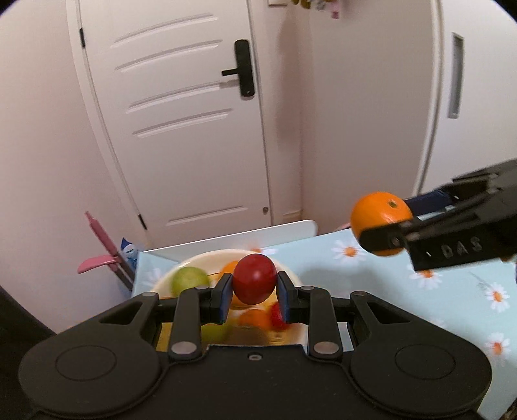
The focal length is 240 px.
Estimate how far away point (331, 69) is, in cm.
67.5
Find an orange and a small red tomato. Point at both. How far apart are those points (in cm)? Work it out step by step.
Orange: at (377, 209), depth ≈ 16.7 cm
Small red tomato: at (254, 283), depth ≈ 13.6 cm
Offset in the image plane ≈ 10.4 cm
Depth offset = 16.7 - 13.6 = 3.1 cm
Straight-line distance = √(offset in the image plane² + depth offset²) = √(10.4² + 3.1²) = 10.9 cm
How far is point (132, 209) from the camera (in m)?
1.264
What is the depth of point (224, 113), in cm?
105.4
